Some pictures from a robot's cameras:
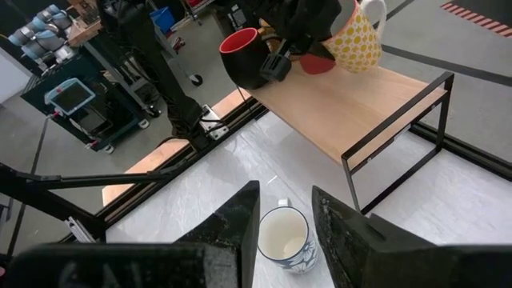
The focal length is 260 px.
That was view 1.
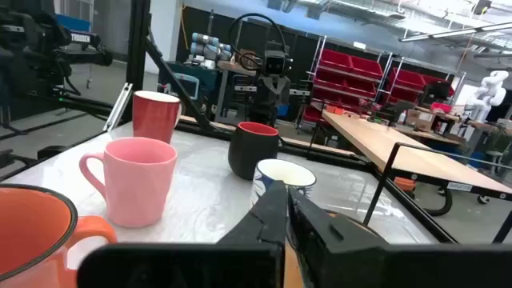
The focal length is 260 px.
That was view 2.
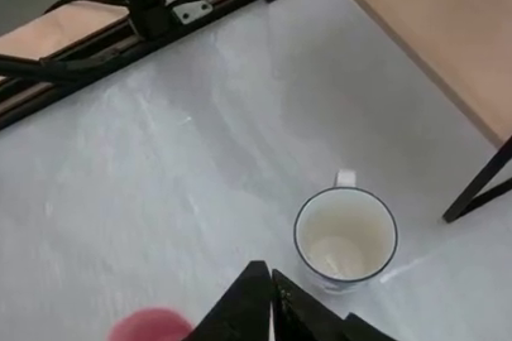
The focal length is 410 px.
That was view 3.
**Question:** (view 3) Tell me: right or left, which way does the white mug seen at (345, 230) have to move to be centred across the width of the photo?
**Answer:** left

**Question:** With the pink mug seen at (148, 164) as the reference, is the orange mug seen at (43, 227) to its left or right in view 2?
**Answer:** left

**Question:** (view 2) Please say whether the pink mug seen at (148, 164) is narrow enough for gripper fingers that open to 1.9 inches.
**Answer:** no

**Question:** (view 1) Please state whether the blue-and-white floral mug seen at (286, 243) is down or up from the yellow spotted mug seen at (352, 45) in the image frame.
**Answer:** down

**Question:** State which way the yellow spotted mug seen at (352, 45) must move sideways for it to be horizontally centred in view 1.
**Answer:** left

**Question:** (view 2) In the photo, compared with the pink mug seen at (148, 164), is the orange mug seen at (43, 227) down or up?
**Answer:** down

